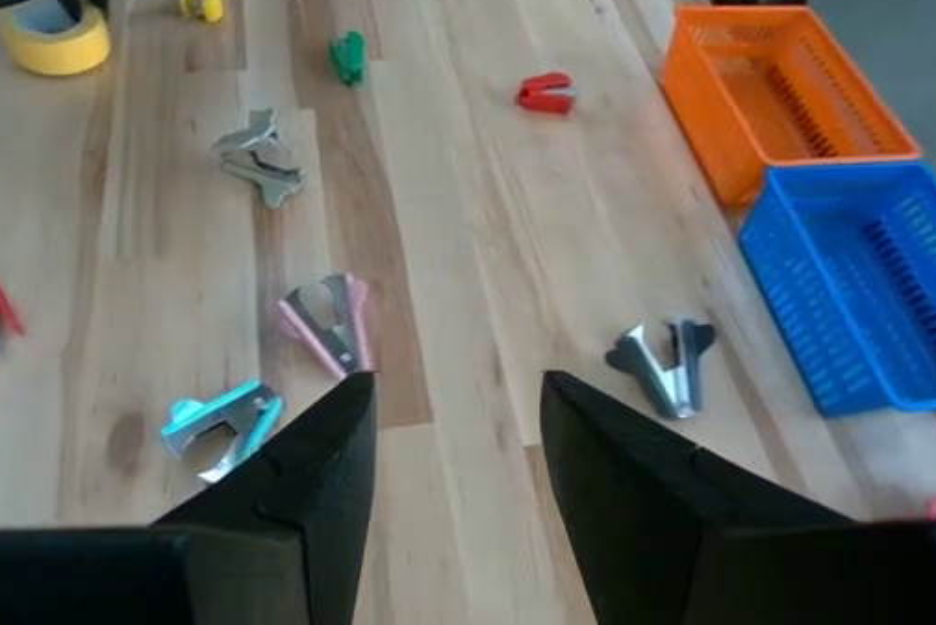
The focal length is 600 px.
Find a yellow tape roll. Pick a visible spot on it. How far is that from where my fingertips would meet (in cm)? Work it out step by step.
Where the fingertips would meet: pixel (469, 395), depth: about 10.9 cm
Yellow tape roll: pixel (54, 47), depth: about 38.8 cm
Forward = object depth - fingertip depth = 38.8 - 10.9 = 27.9 cm
Right of the fingertips: about -24.3 cm
Down from the fingertips: about -17.8 cm
Straight-line distance = sqrt(forward^2 + right^2 + down^2) = sqrt(27.9^2 + (-24.3)^2 + (-17.8)^2) = 41.1 cm
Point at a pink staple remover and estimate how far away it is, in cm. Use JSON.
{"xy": [338, 344], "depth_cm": 31.7}
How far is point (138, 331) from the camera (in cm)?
32.2
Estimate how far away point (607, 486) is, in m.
0.08
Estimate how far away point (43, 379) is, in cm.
30.4
